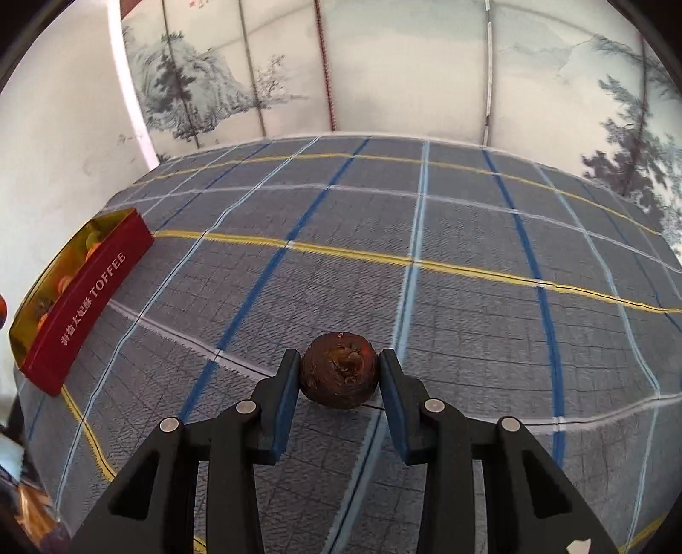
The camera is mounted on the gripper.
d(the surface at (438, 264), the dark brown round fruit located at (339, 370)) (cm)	12.1
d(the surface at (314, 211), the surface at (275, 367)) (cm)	16.5
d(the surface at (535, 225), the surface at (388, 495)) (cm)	27.3
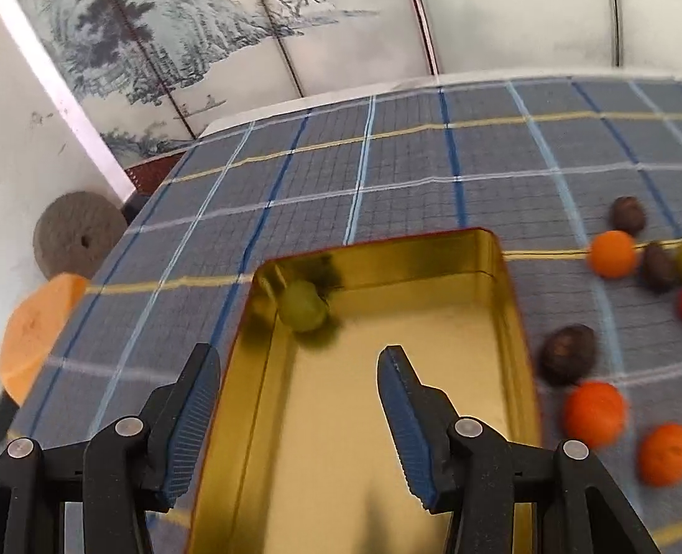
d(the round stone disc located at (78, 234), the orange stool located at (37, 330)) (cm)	79.8
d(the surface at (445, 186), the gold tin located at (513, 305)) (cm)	19.3
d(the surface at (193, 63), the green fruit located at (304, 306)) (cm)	120.3
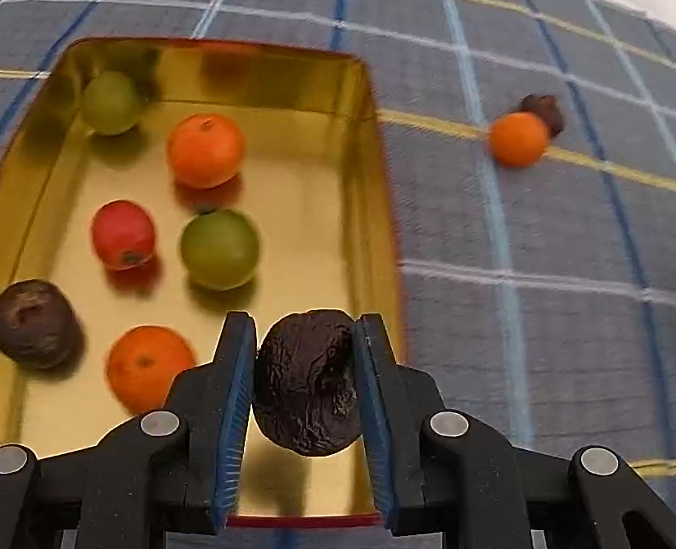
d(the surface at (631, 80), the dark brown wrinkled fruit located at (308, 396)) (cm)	47.9
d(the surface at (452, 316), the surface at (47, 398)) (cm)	19.4
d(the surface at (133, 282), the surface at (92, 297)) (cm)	2.2
